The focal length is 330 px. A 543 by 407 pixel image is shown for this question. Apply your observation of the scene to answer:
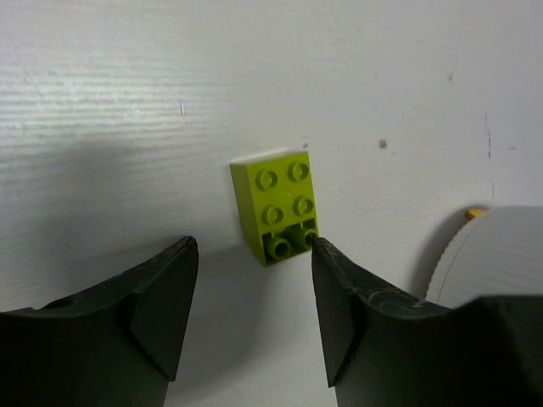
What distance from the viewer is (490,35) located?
228mm

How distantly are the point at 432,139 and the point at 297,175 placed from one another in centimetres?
11.9

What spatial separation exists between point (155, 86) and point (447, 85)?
184mm

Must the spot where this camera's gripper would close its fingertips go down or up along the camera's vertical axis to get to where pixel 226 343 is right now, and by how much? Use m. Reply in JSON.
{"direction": "down", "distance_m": 0.052}

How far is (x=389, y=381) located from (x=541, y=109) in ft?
1.027

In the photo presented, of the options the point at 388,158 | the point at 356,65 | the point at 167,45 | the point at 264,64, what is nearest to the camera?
the point at 167,45

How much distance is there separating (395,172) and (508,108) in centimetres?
12.6

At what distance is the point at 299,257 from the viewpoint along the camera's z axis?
0.179 metres

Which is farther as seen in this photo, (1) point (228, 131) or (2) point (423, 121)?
(2) point (423, 121)

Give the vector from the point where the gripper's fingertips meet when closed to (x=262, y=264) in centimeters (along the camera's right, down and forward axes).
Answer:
(0.4, 1.0, 0.4)

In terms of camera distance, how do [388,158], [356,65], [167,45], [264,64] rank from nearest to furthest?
[167,45] → [264,64] → [356,65] → [388,158]

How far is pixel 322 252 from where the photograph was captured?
122 millimetres

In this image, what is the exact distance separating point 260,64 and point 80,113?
0.260 ft

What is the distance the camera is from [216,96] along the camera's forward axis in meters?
0.146

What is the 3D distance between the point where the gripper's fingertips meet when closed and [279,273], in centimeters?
3.3

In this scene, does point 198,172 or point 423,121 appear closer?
point 198,172

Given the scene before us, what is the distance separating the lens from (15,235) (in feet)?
0.391

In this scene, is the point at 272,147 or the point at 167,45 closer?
the point at 167,45

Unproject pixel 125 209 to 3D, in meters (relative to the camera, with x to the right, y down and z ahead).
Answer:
(-0.057, 0.001, 0.135)

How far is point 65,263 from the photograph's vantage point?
12.8 cm

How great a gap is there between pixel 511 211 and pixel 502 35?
0.127 m

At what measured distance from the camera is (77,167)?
125mm

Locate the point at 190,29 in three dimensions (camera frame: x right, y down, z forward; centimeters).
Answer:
(-3.1, -7.4, 13.7)

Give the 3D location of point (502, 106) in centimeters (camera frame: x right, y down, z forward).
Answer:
(17.7, -7.5, 24.5)

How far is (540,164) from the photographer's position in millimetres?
283

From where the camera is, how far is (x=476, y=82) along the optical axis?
0.228 m

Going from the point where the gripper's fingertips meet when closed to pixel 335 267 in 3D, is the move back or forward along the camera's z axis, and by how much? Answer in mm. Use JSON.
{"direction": "back", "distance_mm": 45}
